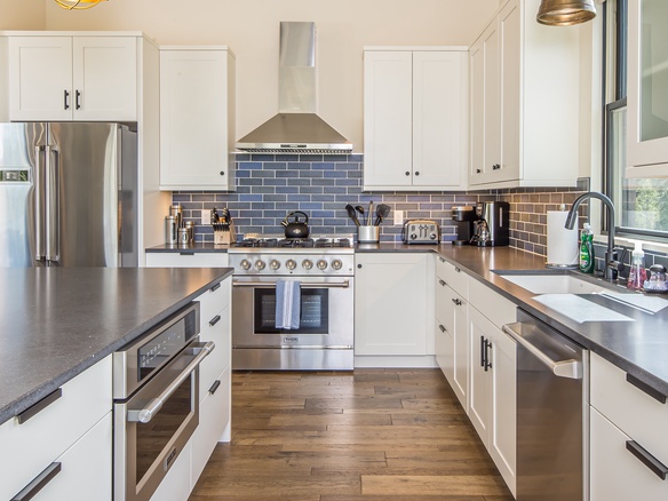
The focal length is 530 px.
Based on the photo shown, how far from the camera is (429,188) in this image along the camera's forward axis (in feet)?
13.5

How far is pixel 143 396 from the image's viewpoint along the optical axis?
5.08 ft

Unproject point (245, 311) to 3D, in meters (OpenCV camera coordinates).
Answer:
(-0.63, 0.42, 3.86)

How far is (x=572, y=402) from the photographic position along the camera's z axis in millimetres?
1546

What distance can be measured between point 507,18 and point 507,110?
0.52 metres

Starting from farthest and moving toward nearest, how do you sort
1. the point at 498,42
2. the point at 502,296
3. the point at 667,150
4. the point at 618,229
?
the point at 498,42 > the point at 618,229 > the point at 502,296 > the point at 667,150

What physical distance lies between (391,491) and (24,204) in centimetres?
286

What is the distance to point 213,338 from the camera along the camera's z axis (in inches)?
96.8

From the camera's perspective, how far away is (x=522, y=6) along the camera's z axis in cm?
267

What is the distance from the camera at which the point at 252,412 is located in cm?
322

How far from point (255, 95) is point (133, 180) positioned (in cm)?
127

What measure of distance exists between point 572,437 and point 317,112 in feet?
10.5

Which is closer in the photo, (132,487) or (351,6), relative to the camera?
(132,487)

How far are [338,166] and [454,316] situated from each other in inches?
67.8

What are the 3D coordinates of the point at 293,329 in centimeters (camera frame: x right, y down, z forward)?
(-29, 55, 387)

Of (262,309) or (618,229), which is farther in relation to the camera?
(262,309)

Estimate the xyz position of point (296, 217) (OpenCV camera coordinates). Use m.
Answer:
(-0.30, -0.28, 4.33)

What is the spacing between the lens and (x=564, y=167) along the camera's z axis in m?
2.78

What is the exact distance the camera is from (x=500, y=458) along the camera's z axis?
233cm

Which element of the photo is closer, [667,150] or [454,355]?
[667,150]

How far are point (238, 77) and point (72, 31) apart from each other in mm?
1300

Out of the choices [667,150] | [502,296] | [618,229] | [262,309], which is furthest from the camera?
[262,309]

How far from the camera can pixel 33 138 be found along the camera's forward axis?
3.44 metres
